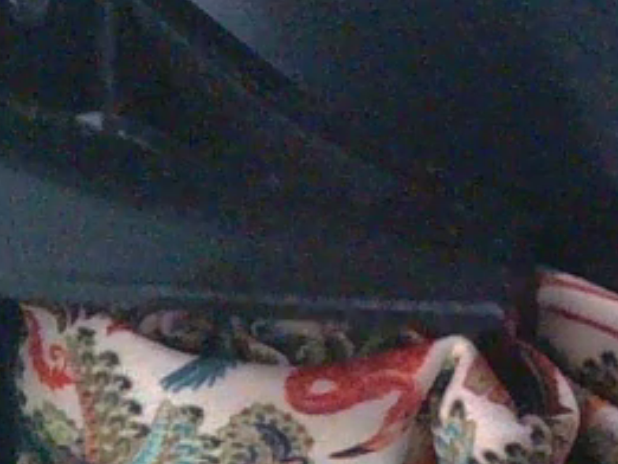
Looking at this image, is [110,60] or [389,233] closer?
[389,233]

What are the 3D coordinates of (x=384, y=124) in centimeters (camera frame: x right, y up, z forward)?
(0.9, 1.3, 10.8)

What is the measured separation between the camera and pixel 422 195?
0.10 metres

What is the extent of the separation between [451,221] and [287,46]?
0.04m

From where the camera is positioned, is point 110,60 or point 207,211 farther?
point 110,60

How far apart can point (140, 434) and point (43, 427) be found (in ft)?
0.05

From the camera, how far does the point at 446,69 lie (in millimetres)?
96

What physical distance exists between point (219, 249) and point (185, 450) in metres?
0.02

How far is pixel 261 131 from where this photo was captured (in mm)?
107

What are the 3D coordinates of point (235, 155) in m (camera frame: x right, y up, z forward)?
(-0.008, 0.009, 0.109)

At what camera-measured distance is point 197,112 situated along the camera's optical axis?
11.2 cm

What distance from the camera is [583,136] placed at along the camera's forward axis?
0.272ft

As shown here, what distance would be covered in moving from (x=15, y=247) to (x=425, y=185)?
40 millimetres

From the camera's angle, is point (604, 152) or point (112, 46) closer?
point (604, 152)

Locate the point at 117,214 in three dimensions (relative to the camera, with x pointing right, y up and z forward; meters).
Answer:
(-0.016, 0.001, 0.081)

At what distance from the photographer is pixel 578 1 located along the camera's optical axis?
79 mm

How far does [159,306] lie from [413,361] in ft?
0.08

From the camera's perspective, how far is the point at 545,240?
0.298 feet

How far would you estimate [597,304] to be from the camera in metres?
0.09

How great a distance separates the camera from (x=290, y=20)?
0.388 feet
